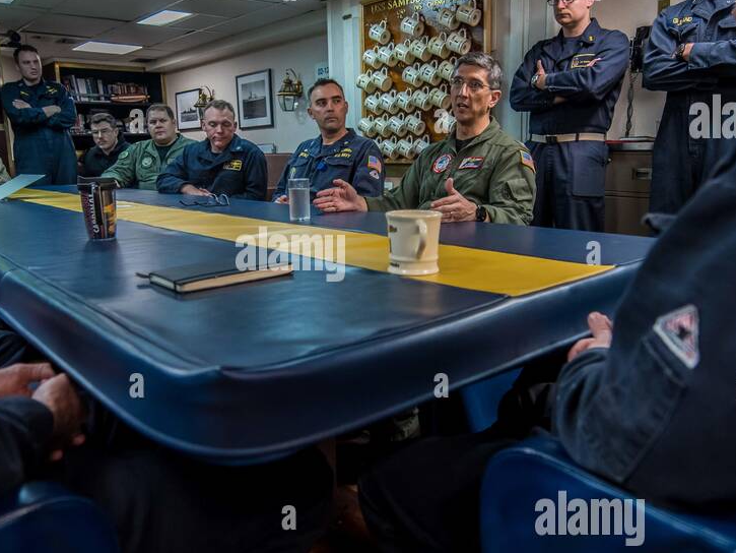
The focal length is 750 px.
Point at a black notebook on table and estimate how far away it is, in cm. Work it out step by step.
Position in the image: (210, 277)
Endpoints: (140, 277), (293, 269)
Span in the image = √((293 - 140)² + (277 - 269)²) = 153 px
Real span ≈ 20.5 cm
Depth = focal length × real span / span in the image = 750 × 20.5 / 153 = 100.5 cm
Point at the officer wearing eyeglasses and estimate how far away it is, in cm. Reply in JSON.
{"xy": [572, 108], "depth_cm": 328.3}
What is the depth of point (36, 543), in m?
0.674
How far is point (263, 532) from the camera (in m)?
0.897
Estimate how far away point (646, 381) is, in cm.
64.6
